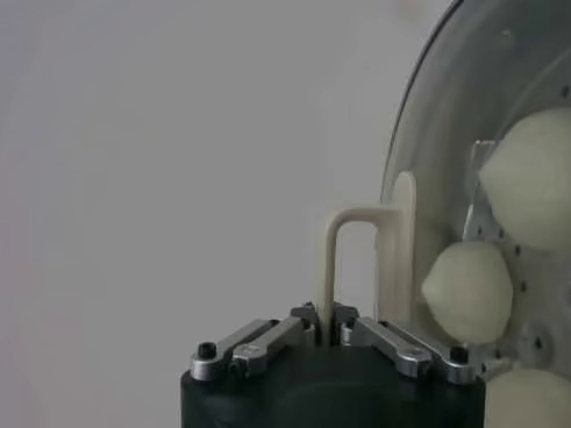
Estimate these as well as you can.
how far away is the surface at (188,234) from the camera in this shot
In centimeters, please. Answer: 52.0
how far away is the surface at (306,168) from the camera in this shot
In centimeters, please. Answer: 51.2
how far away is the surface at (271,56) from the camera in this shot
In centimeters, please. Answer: 50.7
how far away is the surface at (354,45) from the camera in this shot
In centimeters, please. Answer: 51.0
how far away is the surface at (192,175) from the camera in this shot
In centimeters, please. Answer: 51.4
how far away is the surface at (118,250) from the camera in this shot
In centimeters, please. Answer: 52.2
